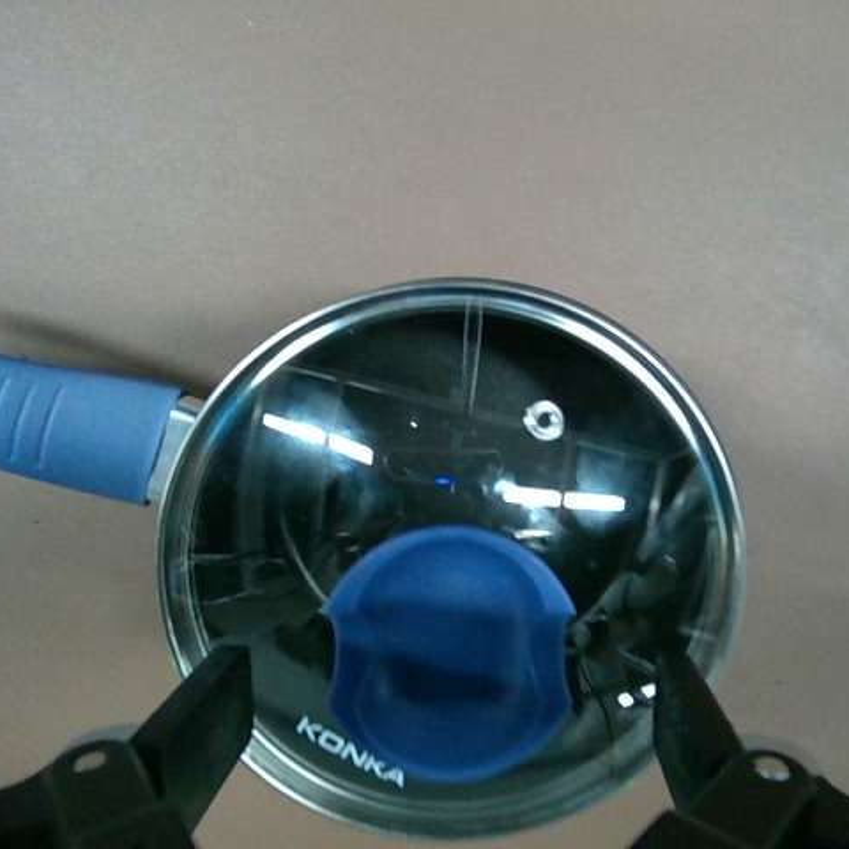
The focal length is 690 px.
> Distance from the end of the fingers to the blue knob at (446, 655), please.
1.2 cm, roughly.
